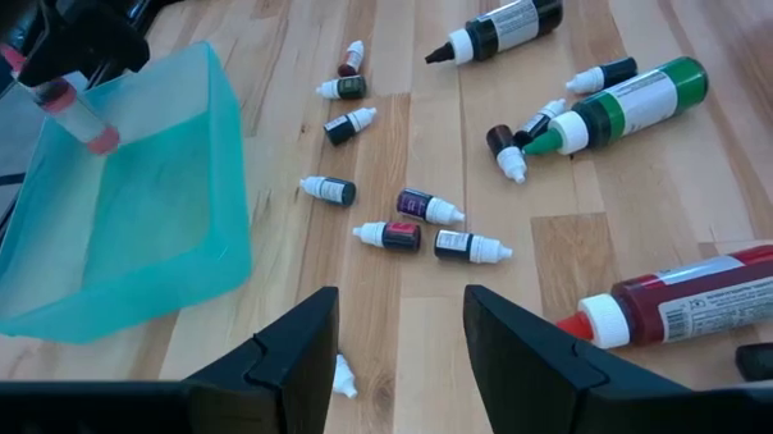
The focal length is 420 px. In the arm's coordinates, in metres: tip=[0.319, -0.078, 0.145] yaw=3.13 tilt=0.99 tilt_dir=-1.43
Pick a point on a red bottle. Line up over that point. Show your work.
Red bottle: pixel (703, 298)
Where the gripper would land: (450, 425)
Error right in the picture ~ 0.130 m
Error up in the picture ~ 0.042 m
Picture right, in the arm's axes = (cos(yaw), sin(yaw)) = (cos(3.13), sin(3.13)) = (-1.000, 0.012)
Picture up, in the arm's axes = (-sin(yaw), cos(yaw)) = (-0.012, -1.000)
Move = error right * picture right + error up * picture up = 0.130 * (-1.000, 0.012) + 0.042 * (-0.012, -1.000) = (-0.131, -0.040) m
Goal = tip + move = (0.319, -0.078) + (-0.131, -0.040) = (0.188, -0.118) m
Distance to move = sqrt((-0.131)**2 + (-0.040)**2) = 0.137 m
Lined up before the move (within 0.02 m)? 0.137 >= 0.02, so no
